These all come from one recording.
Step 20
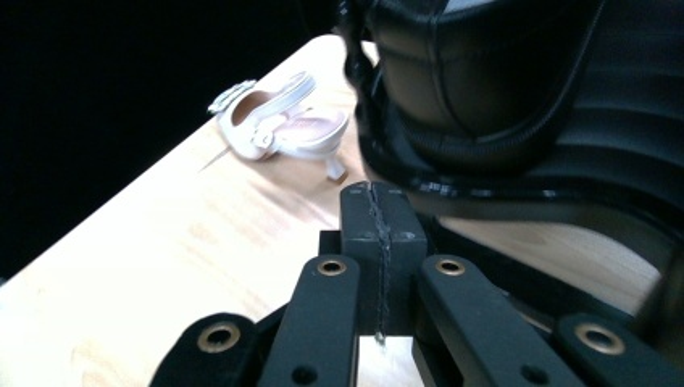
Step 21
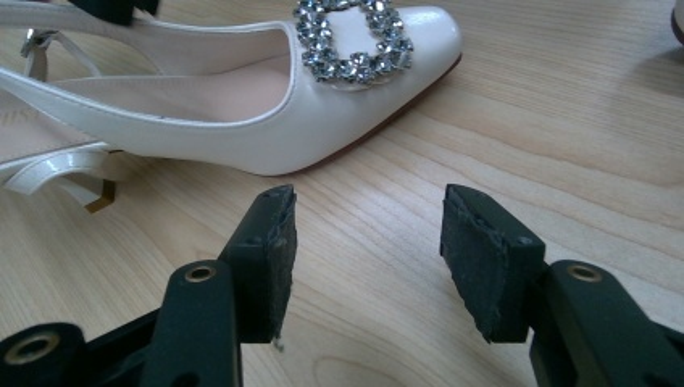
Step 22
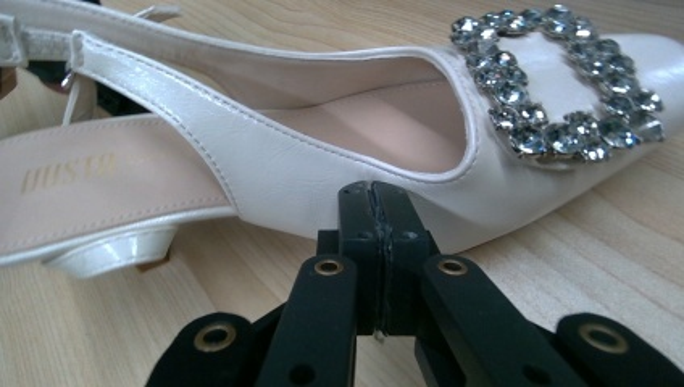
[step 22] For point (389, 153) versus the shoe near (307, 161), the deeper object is point (389, 153).
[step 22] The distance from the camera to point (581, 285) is 0.104 m.
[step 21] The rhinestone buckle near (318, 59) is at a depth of 0.128 m.
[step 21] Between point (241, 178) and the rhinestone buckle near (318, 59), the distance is 0.077 m.
